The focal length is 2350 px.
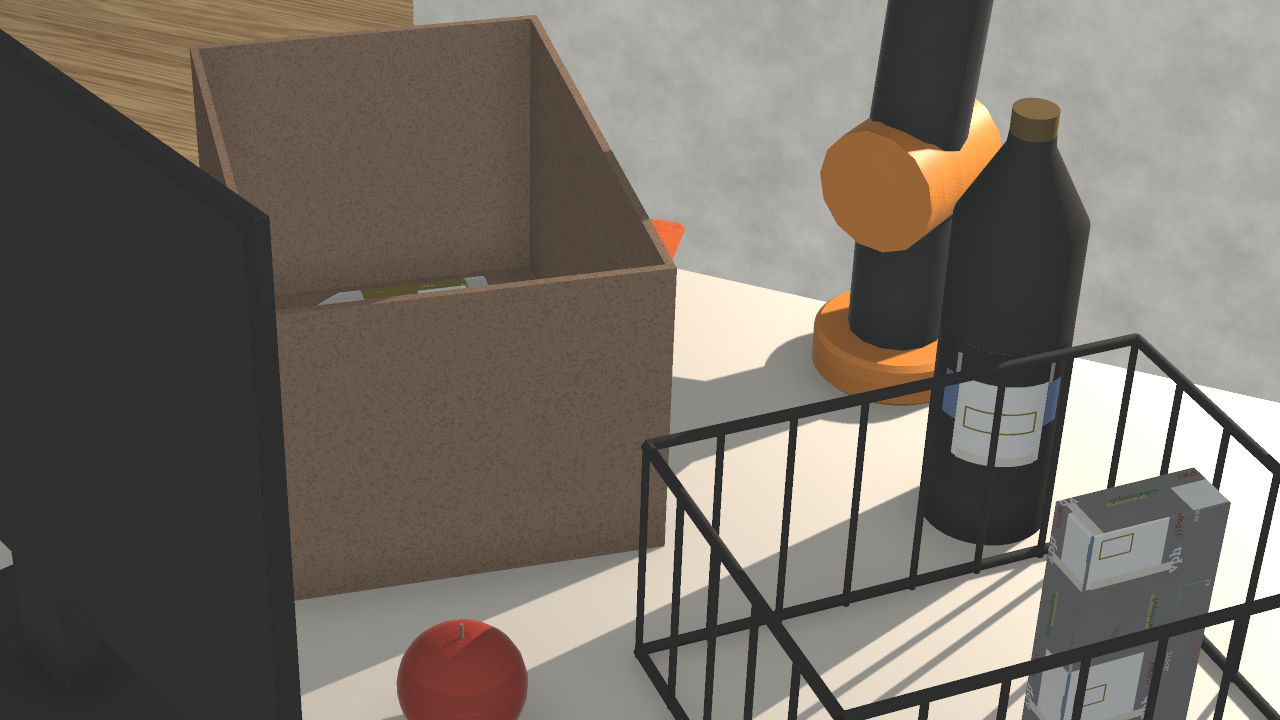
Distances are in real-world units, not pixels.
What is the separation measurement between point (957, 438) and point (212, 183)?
0.68m

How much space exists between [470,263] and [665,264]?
1.398 ft

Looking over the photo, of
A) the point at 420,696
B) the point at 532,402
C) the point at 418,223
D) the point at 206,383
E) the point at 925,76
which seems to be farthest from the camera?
the point at 418,223

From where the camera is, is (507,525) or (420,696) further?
(507,525)

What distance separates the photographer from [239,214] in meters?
1.03

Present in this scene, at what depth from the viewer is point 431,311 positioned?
4.731ft

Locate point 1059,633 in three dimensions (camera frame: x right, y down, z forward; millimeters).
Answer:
(243, 158, 1361)

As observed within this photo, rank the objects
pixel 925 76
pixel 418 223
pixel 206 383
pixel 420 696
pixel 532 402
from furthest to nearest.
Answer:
pixel 418 223 → pixel 925 76 → pixel 532 402 → pixel 420 696 → pixel 206 383

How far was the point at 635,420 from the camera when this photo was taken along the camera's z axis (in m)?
1.53

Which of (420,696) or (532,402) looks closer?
(420,696)

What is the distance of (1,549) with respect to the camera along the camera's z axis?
5.153 feet

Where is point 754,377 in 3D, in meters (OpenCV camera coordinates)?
(0.086, 0.013, 1.771)

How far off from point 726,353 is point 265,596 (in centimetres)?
70.9

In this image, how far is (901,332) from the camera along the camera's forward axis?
173.5 centimetres

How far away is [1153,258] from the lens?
214.6 centimetres

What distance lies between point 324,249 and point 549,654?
471 mm

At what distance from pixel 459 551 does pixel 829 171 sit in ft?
1.27

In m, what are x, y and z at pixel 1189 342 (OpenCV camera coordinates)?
(0.508, -0.016, 2.176)

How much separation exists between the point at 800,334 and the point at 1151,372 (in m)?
0.52

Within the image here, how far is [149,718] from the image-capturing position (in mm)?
1422

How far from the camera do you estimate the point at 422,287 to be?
5.767ft

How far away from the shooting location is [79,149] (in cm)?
112.9

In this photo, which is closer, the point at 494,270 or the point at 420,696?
the point at 420,696
